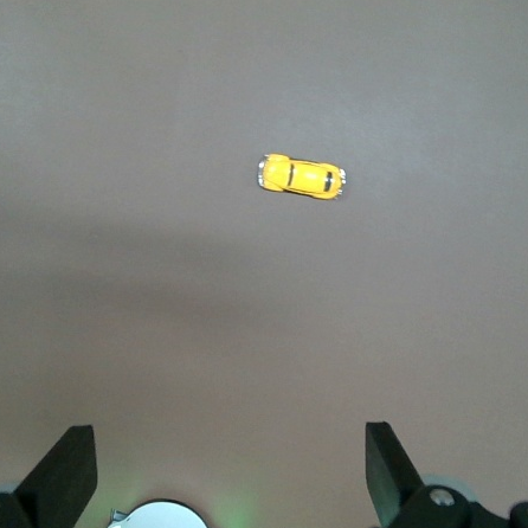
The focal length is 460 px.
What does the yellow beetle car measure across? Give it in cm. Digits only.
4.3
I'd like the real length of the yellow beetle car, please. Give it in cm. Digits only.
11.5
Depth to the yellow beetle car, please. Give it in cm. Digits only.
59.6
